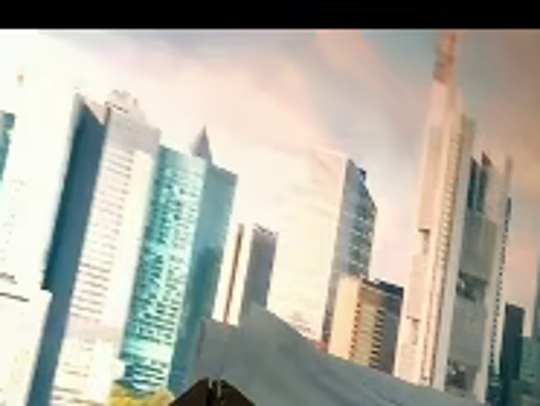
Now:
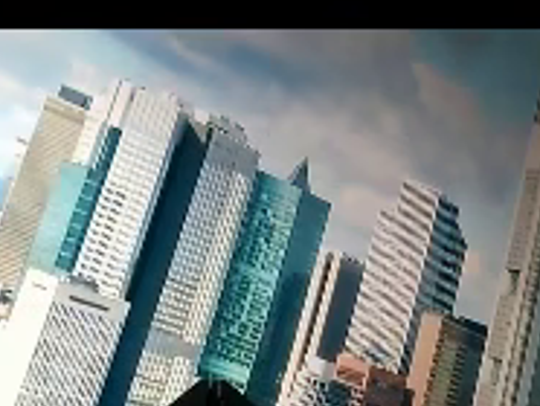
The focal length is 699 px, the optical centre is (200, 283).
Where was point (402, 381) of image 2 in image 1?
[324, 348]
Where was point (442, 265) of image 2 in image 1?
[355, 230]
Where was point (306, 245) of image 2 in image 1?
[216, 218]
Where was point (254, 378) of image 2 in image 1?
[176, 357]
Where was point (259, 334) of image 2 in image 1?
[177, 313]
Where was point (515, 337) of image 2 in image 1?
[431, 296]
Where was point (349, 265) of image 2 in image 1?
[262, 236]
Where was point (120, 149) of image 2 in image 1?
[15, 135]
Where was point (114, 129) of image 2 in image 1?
[6, 114]
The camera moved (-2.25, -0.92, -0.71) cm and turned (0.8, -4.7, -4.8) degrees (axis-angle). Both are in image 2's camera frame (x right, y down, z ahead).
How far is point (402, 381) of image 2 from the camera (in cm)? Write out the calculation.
Same point in image 1: (324, 348)
Lens distortion: small
Without the rotation = (324, 348) rotated by (-0.8, 4.7, 4.8) degrees = (378, 372)
Parallax in x = 378 − 402 = -24 px
Pixels from centre = 378 − 200 = 178 px
Depth = (focal length × move right − pixels from centre × move ahead) / parallax = (699 × (-2.25) − 178 × (-0.71)) / (-24) = (-1572.75 − (-126.38)) / (-24) = -1446.37 / (-24) = 60.3 cm
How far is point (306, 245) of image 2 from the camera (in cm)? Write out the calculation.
Same point in image 1: (216, 218)
Lens distortion: small
Without the rotation = (216, 218) rotated by (-0.8, 4.7, 4.8) degrees = (279, 231)
Parallax in x = 279 − 306 = -27 px
Pixels from centre = 279 − 200 = 79 px
Depth = (focal length × move right − pixels from centre × move ahead) / parallax = (699 × (-2.25) − 79 × (-0.71)) / (-27) = (-1572.75 − (-56.09)) / (-27) = -1516.66 / (-27) = 56.2 cm
